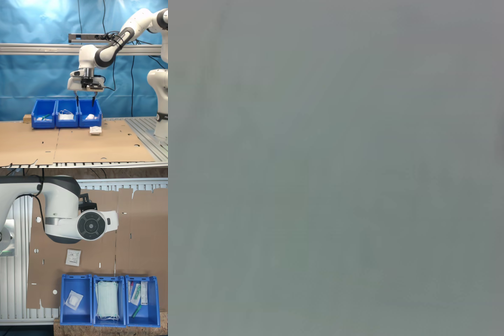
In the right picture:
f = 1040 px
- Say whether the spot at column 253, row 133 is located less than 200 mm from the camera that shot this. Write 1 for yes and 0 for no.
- 0
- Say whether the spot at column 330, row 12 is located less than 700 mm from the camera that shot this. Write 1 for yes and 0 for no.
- 1
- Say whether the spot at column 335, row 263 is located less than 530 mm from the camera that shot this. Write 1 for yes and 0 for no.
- 1
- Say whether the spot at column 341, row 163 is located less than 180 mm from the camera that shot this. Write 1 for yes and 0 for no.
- 0
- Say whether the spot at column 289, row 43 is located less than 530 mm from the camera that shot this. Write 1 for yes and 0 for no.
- 1
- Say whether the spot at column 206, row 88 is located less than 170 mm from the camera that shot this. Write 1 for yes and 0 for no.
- 0
